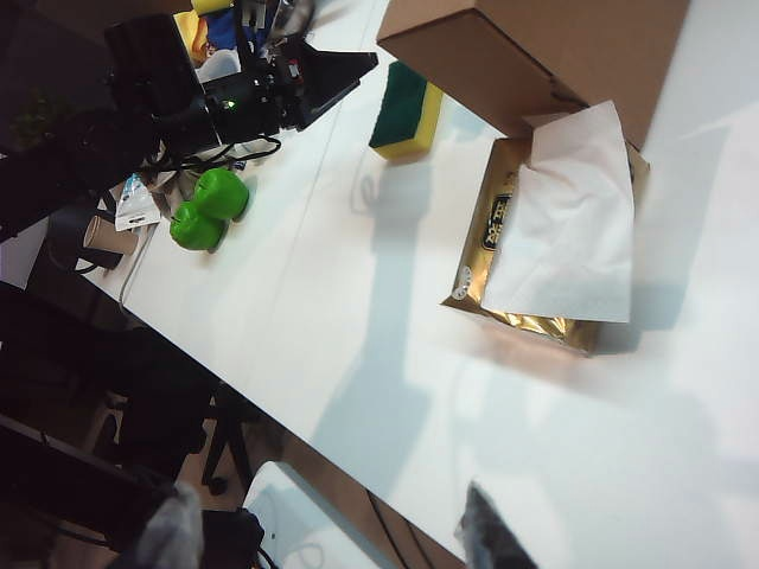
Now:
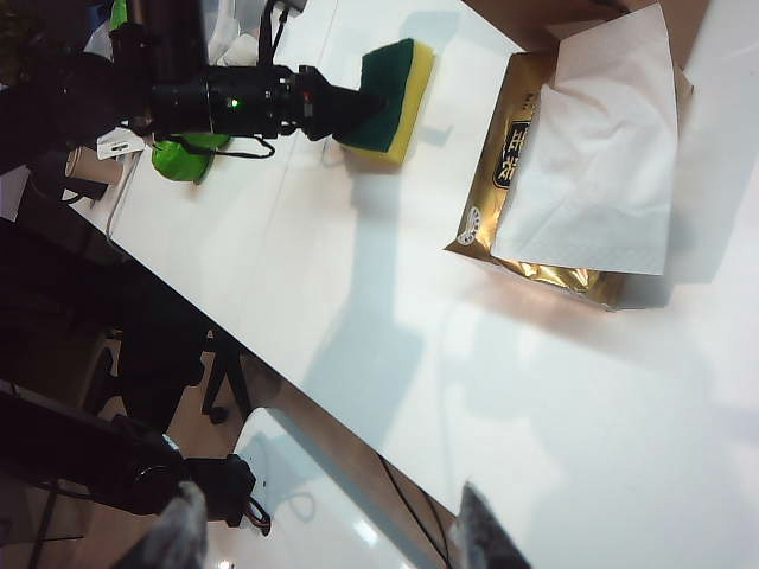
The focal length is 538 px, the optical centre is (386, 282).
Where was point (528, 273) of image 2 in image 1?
[513, 322]
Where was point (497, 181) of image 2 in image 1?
[485, 245]
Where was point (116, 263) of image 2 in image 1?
[124, 330]
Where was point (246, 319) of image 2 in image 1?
[256, 377]
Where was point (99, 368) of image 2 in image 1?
[102, 435]
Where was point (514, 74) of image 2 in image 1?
[497, 155]
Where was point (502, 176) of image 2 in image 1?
[489, 240]
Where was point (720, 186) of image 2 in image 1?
[675, 247]
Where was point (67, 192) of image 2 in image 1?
[81, 262]
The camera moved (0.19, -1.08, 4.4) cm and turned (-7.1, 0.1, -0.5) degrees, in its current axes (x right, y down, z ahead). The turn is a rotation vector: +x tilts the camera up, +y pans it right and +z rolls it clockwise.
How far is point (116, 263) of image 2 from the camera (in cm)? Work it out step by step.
In image 1: (124, 330)
Lens distortion: small
Corrected for the turn = (124, 330) rotated by (7.1, -0.1, 0.5) degrees = (124, 261)
Parallax in x = 124 − 116 = 8 px, too small to triangulate
Depth ≈ 190.6 cm
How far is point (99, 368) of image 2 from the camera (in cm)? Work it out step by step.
In image 1: (102, 435)
Lens distortion: small
Corrected for the turn = (102, 435) rotated by (7.1, -0.1, 0.5) degrees = (107, 363)
Parallax in x = 107 − 99 = 8 px, too small to triangulate
Depth ≈ 167.2 cm
